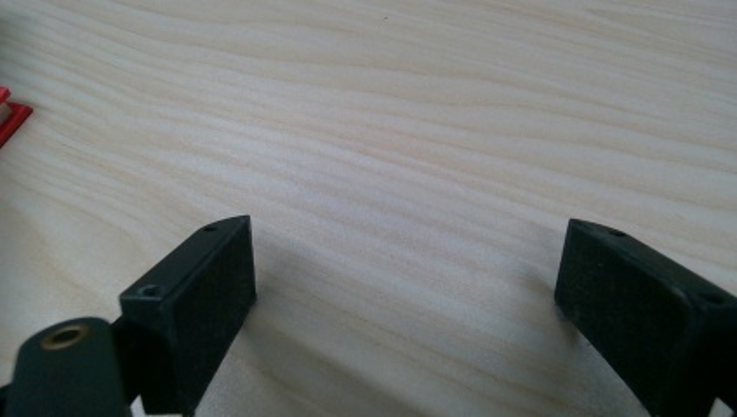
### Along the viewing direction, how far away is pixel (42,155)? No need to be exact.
About 5 inches.

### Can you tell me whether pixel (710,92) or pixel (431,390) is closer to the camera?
Pixel (431,390).

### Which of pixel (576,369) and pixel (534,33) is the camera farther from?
Pixel (534,33).

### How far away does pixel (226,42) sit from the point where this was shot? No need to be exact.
About 6 inches.

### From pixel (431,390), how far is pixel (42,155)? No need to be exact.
About 6 inches.

